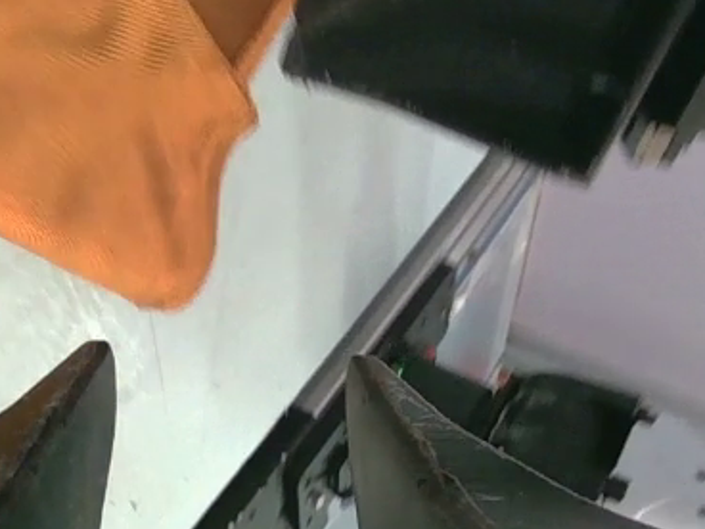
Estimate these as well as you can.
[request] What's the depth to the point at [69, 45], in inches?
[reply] 7.4 inches.
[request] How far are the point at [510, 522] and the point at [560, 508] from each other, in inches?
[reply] 0.3 inches.
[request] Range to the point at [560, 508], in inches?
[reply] 3.2 inches.
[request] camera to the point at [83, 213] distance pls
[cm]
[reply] 20.6 centimetres.
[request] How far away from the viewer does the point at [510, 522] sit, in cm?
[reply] 7.6 centimetres.
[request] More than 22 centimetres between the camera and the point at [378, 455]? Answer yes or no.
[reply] No.
